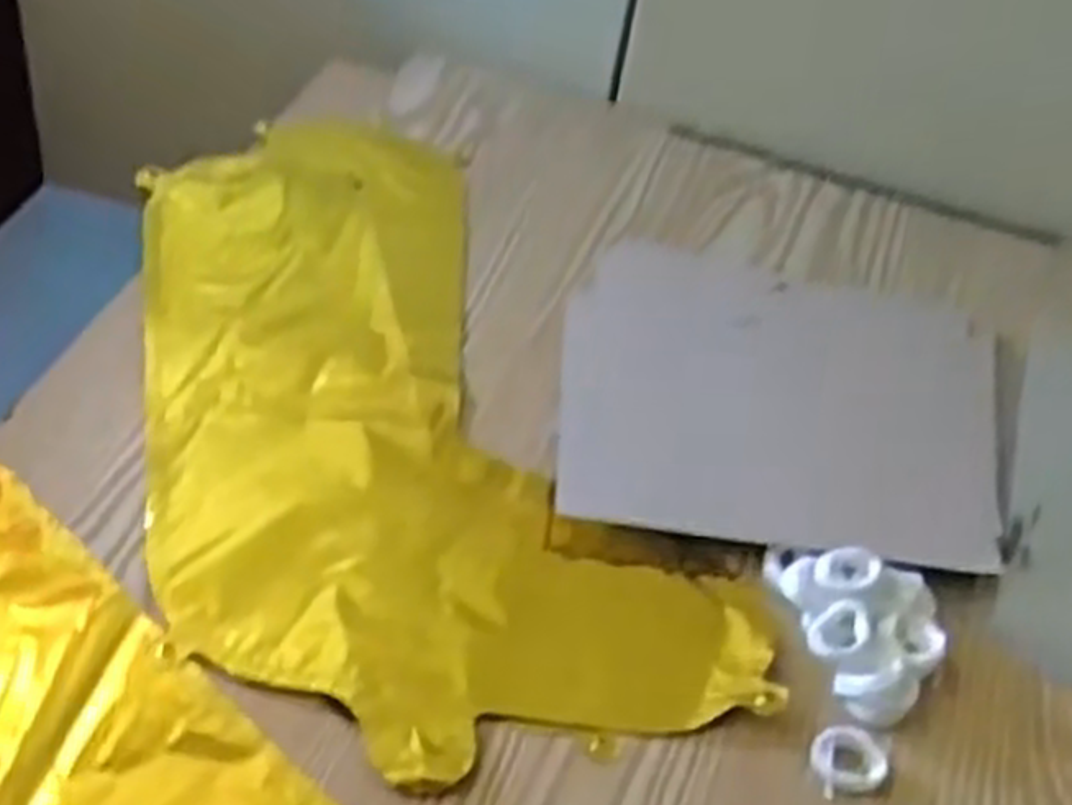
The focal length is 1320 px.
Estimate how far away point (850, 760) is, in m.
0.501
